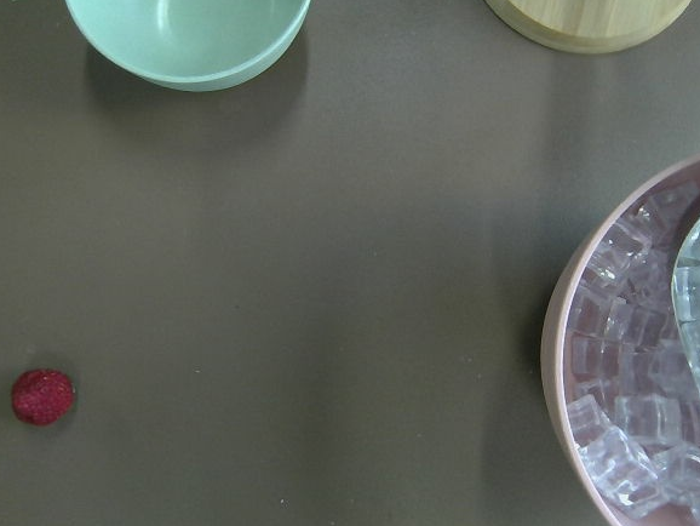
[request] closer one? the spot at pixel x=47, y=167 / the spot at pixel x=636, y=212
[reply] The spot at pixel x=636, y=212.
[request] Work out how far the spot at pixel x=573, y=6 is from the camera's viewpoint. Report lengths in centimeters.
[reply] 33.6 centimetres.
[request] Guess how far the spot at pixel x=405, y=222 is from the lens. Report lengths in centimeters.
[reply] 33.5 centimetres.
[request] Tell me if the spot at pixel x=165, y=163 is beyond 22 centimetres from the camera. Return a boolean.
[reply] True
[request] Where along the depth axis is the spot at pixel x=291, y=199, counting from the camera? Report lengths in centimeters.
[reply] 33.6 centimetres.
